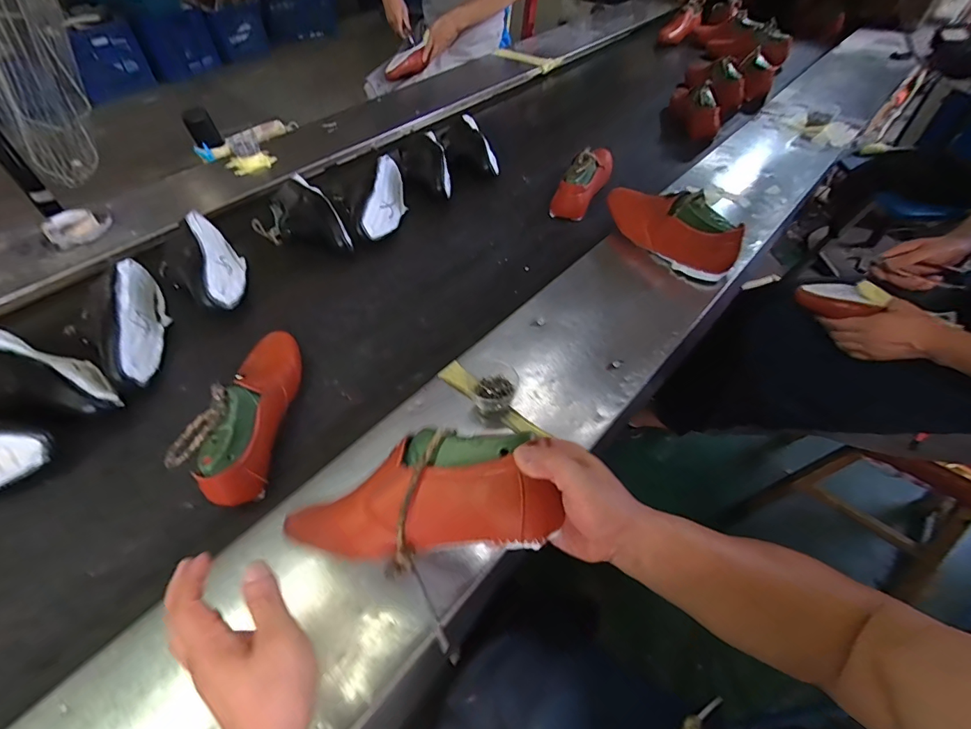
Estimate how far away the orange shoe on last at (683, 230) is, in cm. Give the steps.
Opposite edges: (613, 189), (732, 267)
Actual size across the line of sight ≈ 23.7 cm
Apparent size = √((732 − 613)² + (267 − 189)²) = 142 px
Focal length ≈ 450 px
Distance from the camera = focal length × actual size / apparent size = 450 × 23.7 / 142 = 75.1 cm
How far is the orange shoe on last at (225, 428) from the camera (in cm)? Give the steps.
Opposite edges: (300, 348), (198, 489)
Actual size across the line of sight ≈ 22.3 cm
Apparent size = √((300 − 198)² + (489 − 348)²) = 174 px
Distance from the camera = focal length × actual size / apparent size = 450 × 22.3 / 174 = 57.7 cm
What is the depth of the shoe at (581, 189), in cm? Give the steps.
Opposite edges: (605, 148), (559, 218)
Actual size across the line of sight ≈ 17.5 cm
Apparent size = √((605 − 559)² + (218 − 148)²) = 84 px
Distance from the camera = focal length × actual size / apparent size = 450 × 17.5 / 84 = 93.8 cm
